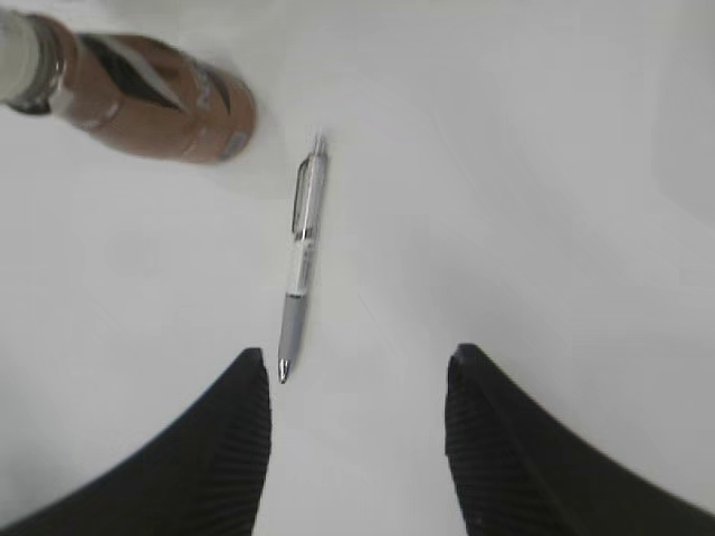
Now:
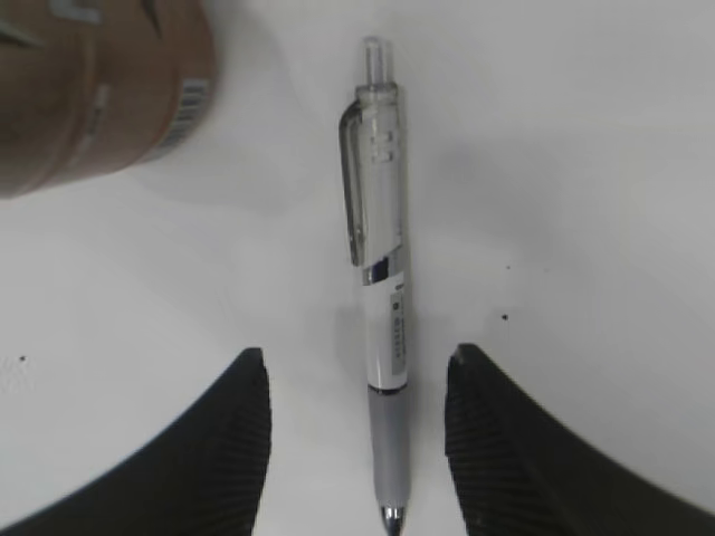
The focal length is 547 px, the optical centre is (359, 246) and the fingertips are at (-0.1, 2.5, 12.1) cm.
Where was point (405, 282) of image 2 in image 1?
[313, 246]
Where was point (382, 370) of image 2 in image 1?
[293, 284]
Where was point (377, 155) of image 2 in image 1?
[311, 183]
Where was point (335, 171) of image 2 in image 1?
[293, 188]
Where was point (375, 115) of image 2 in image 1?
[313, 166]
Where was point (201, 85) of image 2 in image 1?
[242, 136]
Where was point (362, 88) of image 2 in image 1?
[311, 154]
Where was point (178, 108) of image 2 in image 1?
[229, 144]
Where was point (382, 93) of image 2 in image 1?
[319, 157]
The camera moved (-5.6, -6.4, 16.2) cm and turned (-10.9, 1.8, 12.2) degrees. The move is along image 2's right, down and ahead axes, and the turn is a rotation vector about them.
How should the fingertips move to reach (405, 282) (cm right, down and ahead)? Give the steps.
In image 1: (313, 246)
Lens distortion: small
Without the rotation = (313, 246) rotated by (10.9, -1.8, -12.2) degrees = (285, 153)
Parallax in y = 153 - 282 = -129 px
Pixels from centre = 153 - 246 = -93 px
Depth = (focal length * move down - pixels from centre * move ahead) / parallax = (547 * (-6.4) - (-93) * 16.2) / (-129) = (-3500.8 - (-1506.6)) / (-129) = -1994.2 / (-129) = 15.5 cm
Right of the camera = (x - centre x) * depth / focal length = (405 - 359) * 15.5 / 547 = 1.3 cm
Down from the camera = (y - centre y) * depth / focal length = (282 - 246) * 15.5 / 547 = 1.0 cm
Offset = (right, down, depth) - fingertips = (1.3, 1.0, 15.5) - (-0.1, 2.5, 12.1) = (1.4, -1.5, 3.4) cm
Would the fingertips close on that exact spot? no
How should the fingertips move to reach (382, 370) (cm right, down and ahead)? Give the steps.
In image 1: (293, 284)
Lens distortion: small
Without the rotation = (293, 284) rotated by (10.9, -1.8, -12.2) degrees = (274, 195)
Parallax in y = 195 - 370 = -175 px
Pixels from centre = 195 - 246 = -51 px
Depth = (focal length * move down - pixels from centre * move ahead) / parallax = (547 * (-6.4) - (-51) * 16.2) / (-175) = (-3500.8 - (-826.2)) / (-175) = -2674.6 / (-175) = 15.3 cm
Right of the camera = (x - centre x) * depth / focal length = (382 - 359) * 15.3 / 547 = 0.6 cm
Down from the camera = (y - centre y) * depth / focal length = (370 - 246) * 15.3 / 547 = 3.5 cm
Offset = (right, down, depth) - fingertips = (0.6, 3.5, 15.3) - (-0.1, 2.5, 12.1) = (0.7, 1.0, 3.2) cm
Would the fingertips close on that exact spot? no
